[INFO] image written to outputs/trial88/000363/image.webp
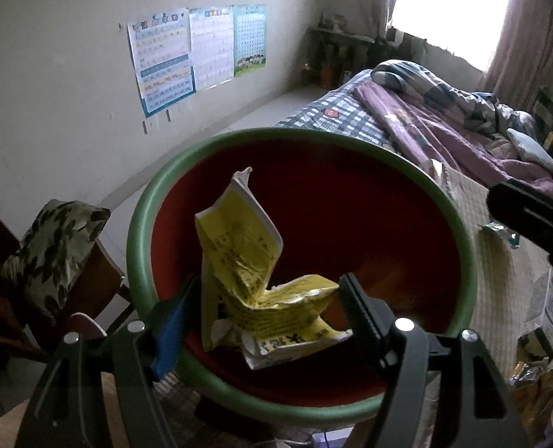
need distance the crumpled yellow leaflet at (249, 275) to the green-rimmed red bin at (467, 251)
15.7 centimetres.
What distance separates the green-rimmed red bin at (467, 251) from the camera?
13.9 centimetres.
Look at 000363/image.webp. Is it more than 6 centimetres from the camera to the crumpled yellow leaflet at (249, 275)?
Yes.
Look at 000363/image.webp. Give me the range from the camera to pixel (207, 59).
126.9 centimetres.
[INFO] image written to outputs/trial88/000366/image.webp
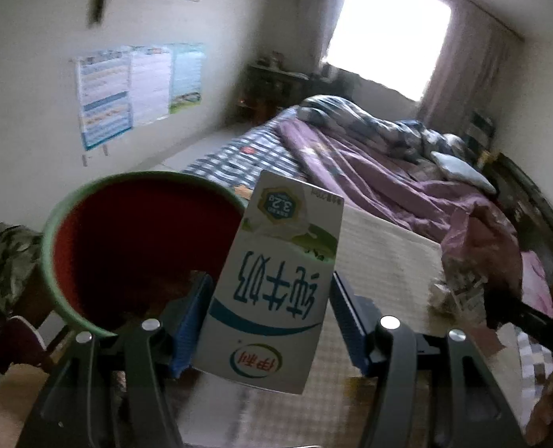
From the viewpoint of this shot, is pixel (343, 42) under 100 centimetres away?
No.
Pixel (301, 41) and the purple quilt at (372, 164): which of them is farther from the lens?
Pixel (301, 41).
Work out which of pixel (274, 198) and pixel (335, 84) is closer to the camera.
Pixel (274, 198).
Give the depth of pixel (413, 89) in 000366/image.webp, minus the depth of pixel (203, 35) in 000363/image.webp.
107.4 centimetres.
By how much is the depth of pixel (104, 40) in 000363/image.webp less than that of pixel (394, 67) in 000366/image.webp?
146.9 centimetres.
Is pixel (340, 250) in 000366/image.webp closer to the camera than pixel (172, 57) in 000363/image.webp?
Yes.
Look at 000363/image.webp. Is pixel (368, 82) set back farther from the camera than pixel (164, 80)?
Yes.
